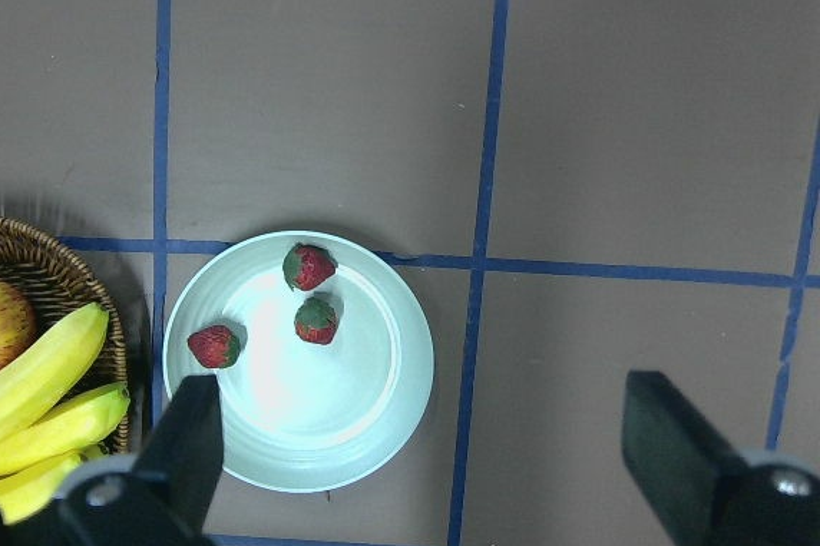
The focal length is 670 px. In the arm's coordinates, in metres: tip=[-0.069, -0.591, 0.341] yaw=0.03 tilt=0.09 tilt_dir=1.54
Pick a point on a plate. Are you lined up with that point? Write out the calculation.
Plate: pixel (314, 414)
Where the gripper would land: (397, 222)
Offset right in the picture ≈ -0.064 m
Offset up in the picture ≈ -0.146 m
Picture right, in the arm's axes = (cos(yaw), sin(yaw)) = (cos(0.03), sin(0.03)) = (1.000, 0.030)
Picture up, in the arm's axes = (-sin(yaw), cos(yaw)) = (-0.030, 1.000)
Move = offset right * picture right + offset up * picture up = -0.064 * (1.000, 0.030) + (-0.146) * (-0.030, 1.000) = (-0.060, -0.148) m
Goal = tip + move = (-0.069, -0.591) + (-0.060, -0.148) = (-0.129, -0.739) m
Length of the move = sqrt((-0.060)^2 + (-0.148)^2) = 0.160 m
Lined up (within 0.02 m)? 0.160 >= 0.02, so no
